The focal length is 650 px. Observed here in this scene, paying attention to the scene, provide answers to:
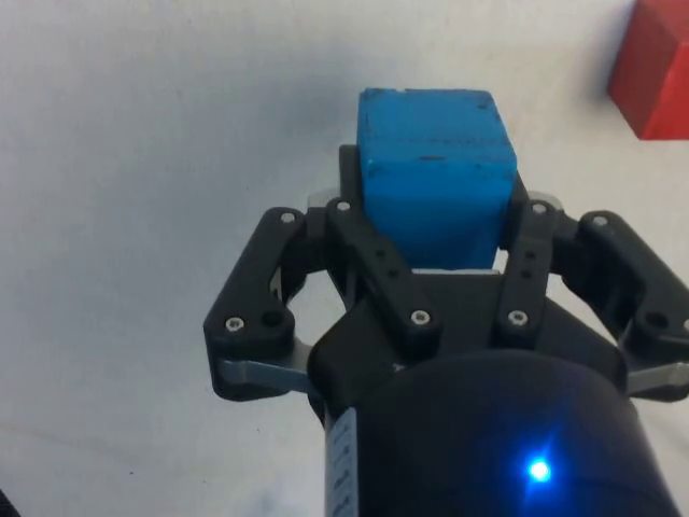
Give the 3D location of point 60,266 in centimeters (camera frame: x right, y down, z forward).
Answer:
(-17.8, -0.2, 41.1)

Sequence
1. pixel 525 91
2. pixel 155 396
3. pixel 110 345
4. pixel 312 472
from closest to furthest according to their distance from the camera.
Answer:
pixel 525 91 < pixel 110 345 < pixel 155 396 < pixel 312 472

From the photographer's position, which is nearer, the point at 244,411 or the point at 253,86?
the point at 253,86

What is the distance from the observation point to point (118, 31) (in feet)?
1.016

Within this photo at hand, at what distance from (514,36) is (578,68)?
4.1 centimetres

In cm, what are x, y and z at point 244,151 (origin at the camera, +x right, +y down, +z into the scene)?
(-5.6, -6.5, 36.0)

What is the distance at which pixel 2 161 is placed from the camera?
0.355 metres

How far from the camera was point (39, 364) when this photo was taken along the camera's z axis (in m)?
0.476

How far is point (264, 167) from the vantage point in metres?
0.368

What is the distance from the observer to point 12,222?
384mm

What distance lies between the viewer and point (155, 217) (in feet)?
1.271

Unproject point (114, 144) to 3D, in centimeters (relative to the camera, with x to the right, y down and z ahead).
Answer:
(-12.4, -6.7, 35.2)

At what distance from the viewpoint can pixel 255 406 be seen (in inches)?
20.85

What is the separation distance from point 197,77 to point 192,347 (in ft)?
0.703

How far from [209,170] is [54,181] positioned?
8.6 cm

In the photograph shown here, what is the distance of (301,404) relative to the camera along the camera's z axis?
1.746 feet

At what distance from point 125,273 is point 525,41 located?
0.272 m

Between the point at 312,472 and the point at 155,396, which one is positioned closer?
the point at 155,396

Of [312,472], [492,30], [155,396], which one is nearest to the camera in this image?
[492,30]

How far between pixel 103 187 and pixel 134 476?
0.326 metres

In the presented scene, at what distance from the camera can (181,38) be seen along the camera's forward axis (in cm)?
31.4

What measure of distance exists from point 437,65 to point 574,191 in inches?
4.87
